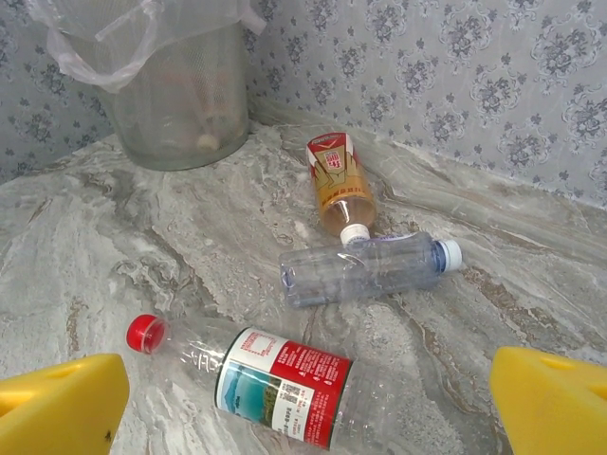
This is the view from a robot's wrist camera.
* **axial distance tip to the amber bottle near (339,185):** 329 millimetres
* **the blue-capped bottle near (365,269) forward distance from tips along the tool axis:** 233 millimetres
* **Euclidean distance to the red-capped bottle near (275,383) from fingertips:** 186 millimetres
* **lateral move to align with the blue-capped bottle near (365,269):** right by 58 millimetres
* **end effector lateral offset to the amber bottle near (339,185):** right by 39 millimetres
